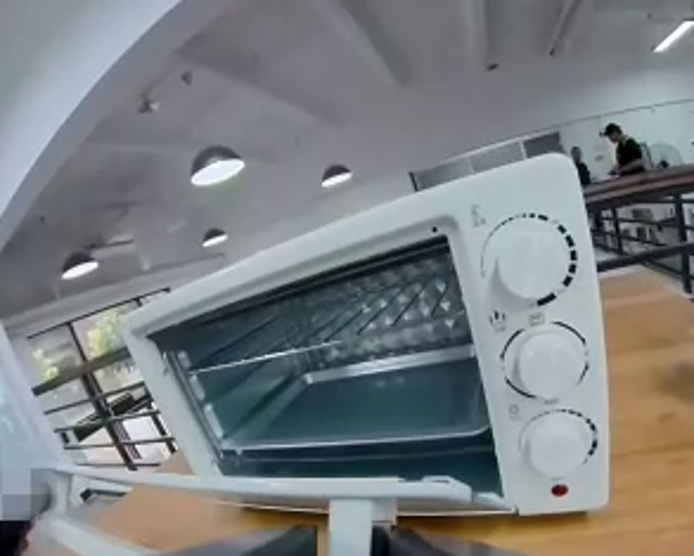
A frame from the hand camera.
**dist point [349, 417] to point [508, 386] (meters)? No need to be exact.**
0.21 meters

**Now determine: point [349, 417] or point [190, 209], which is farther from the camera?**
Point [190, 209]

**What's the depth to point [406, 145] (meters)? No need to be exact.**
5.73 meters

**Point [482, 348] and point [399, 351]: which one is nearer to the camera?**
Point [482, 348]

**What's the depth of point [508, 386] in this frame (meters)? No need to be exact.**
0.21 meters

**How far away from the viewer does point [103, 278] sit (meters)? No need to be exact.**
4.97 meters

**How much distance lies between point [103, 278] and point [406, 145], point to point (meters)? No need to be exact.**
5.14 meters

